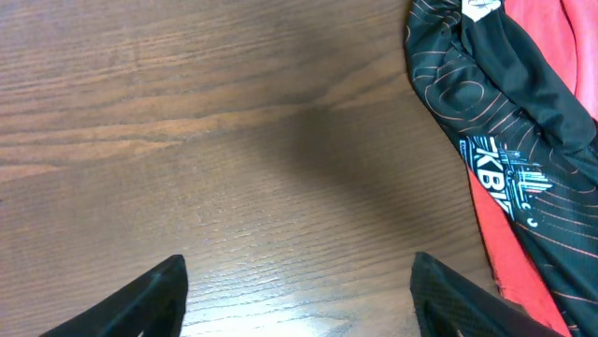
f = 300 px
(1) Relative to my fingertips, how far to the side is the black garment located at (516, 122)? Measure in cm. Just the number. Use signs: + is right.
Solution: 17.9
(2) I need the approach-axis distance from the fingertips to the black garment located at (516, 122). Measure in cm. Just the number.
Solution: 16.9
